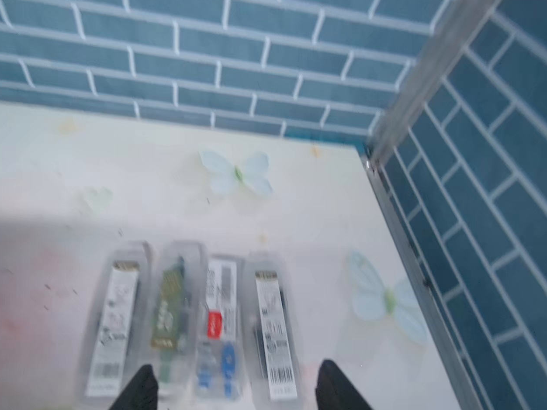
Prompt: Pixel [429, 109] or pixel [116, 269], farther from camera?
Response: Pixel [429, 109].

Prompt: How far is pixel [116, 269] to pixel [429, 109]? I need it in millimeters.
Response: 499 millimeters.

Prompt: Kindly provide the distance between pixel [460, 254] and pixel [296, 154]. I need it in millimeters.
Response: 265 millimeters.

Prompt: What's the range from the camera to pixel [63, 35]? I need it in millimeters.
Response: 377 millimeters.

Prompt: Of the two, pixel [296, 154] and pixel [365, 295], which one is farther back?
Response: Pixel [296, 154].

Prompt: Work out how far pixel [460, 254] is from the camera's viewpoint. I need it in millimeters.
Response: 448 millimeters.

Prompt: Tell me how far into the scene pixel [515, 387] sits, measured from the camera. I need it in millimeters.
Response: 365 millimeters.

